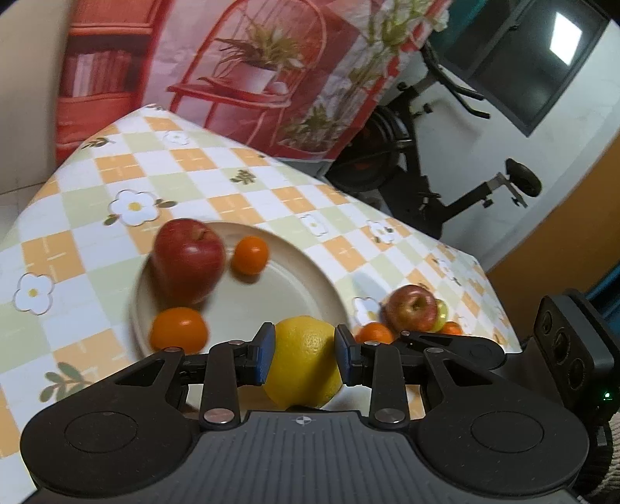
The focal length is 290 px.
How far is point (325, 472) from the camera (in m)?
0.04
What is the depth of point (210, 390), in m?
0.07
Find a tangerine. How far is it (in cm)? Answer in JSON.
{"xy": [250, 255], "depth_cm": 26.5}
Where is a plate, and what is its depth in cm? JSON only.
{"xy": [295, 287], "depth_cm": 30.3}
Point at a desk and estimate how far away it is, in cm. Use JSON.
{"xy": [240, 186], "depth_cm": 38.2}
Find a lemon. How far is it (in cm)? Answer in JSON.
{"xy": [304, 363], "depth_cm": 15.7}
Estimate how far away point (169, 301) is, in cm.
21.3
